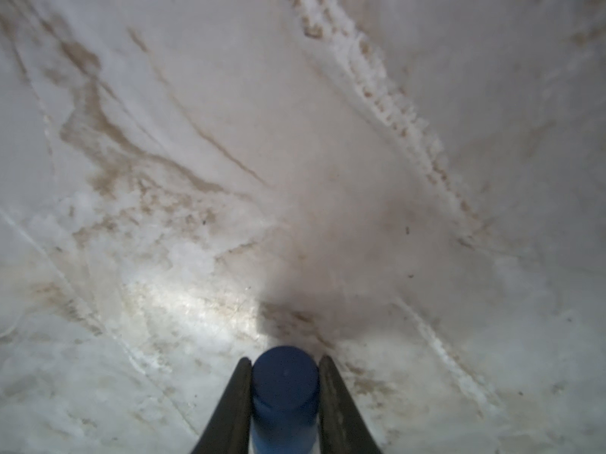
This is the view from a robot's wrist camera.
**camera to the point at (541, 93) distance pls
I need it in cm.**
~7.9 cm.

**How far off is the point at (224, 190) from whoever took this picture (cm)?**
~8.9 cm.

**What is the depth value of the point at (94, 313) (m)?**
~0.106 m.

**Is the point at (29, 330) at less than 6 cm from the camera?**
No.

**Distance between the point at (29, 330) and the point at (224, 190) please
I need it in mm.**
~117 mm.

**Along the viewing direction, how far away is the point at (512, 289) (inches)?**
~3.8 in.

